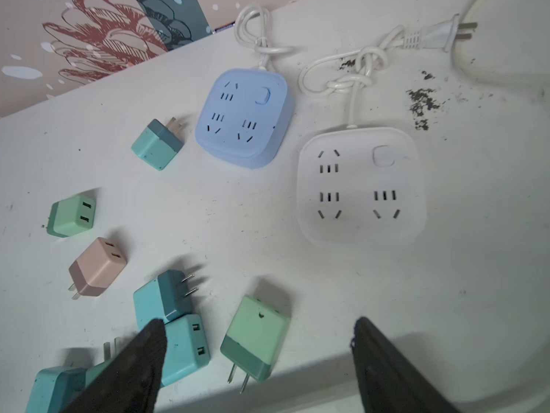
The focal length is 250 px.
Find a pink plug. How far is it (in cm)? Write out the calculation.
Location: (97, 266)
Opposite edges: (81, 254), (111, 283)
Size in the image = sqrt((111 - 81)^2 + (283 - 254)^2) = 42 px
Actual size: about 4.4 cm
Distance = focal length * actual size / size in the image = 250 * 4.4 / 42 = 26.2 cm
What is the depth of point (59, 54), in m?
0.443
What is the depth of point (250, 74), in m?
0.278
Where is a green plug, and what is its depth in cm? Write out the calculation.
Location: (257, 330)
Opposite edges: (226, 331), (279, 354)
Size in the image = sqrt((279 - 226)^2 + (354 - 331)^2) = 58 px
Actual size: about 4.4 cm
Distance = focal length * actual size / size in the image = 250 * 4.4 / 58 = 19.0 cm
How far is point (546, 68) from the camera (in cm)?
22.0
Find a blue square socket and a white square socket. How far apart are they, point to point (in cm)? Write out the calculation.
Blue square socket: pixel (243, 118), depth: about 26.5 cm
White square socket: pixel (360, 185), depth: about 20.4 cm
Difference across the image: about 12.0 cm
Depth difference = 26.5 - 20.4 = 6.1 cm
Distance = sqrt(difference across the image^2 + depth difference^2) = sqrt(12.0^2 + 6.1^2) = 13.5 cm
